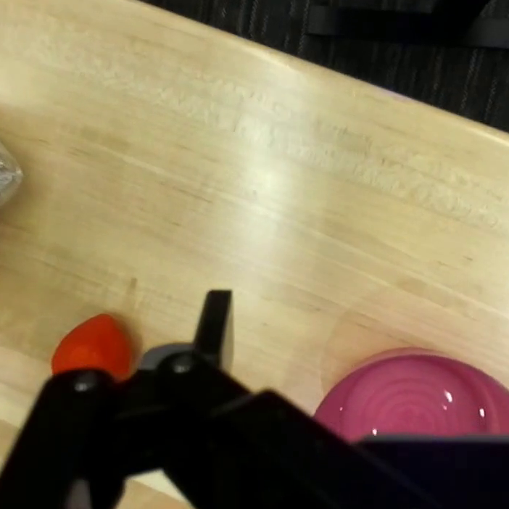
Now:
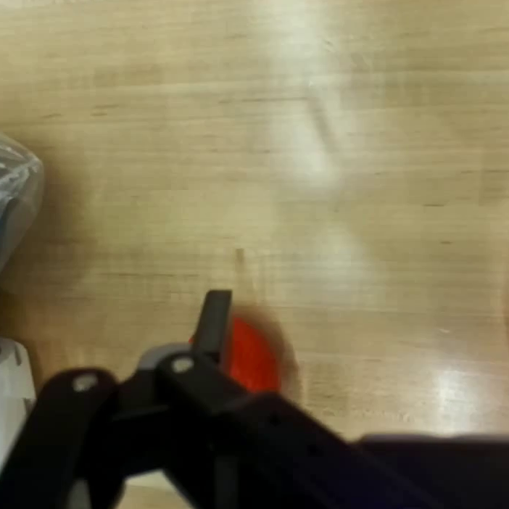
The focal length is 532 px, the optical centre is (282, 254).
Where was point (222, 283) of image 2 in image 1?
[114, 296]
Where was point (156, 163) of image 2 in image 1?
[101, 201]
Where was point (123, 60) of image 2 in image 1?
[105, 129]
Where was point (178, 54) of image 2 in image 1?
[143, 142]
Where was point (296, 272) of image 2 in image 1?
[167, 307]
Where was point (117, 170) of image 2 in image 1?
[73, 194]
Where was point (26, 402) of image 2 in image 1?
out of view
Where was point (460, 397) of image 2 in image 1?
hidden
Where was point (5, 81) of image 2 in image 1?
[17, 105]
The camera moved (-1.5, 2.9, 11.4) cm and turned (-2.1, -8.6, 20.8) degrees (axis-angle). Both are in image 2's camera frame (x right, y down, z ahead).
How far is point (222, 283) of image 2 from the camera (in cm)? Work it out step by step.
Match in image 1: (114, 296)
Lens distortion: small
With the camera's turn undone = (114, 296) rotated by (2.1, 8.6, -20.8) degrees = (218, 317)
Disparity in y = 317 − 283 = 34 px
Pixels from centre = 317 − 254 = 63 px
Depth = (focal length × move down − pixels from centre × move ahead) ÷ disparity = (532 × 2.9 − 63 × 11.4) ÷ 34 = (1542.8 − 718.2) ÷ 34 = 824.6 ÷ 34 = 24.3 cm
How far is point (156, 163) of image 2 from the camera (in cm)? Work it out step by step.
Match in image 1: (101, 201)
Lens distortion: small
With the camera's turn undone = (101, 201) rotated by (2.1, 8.6, -20.8) degrees = (174, 235)
Disparity in y = 235 − 163 = 72 px
Pixels from centre = 235 − 254 = -19 px
Depth = (focal length × move down − pixels from centre × move ahead) ÷ disparity = (532 × 2.9 − (-19) × 11.4) ÷ 72 = (1542.8 − (-216.6)) ÷ 72 = 1759.4 ÷ 72 = 24.4 cm
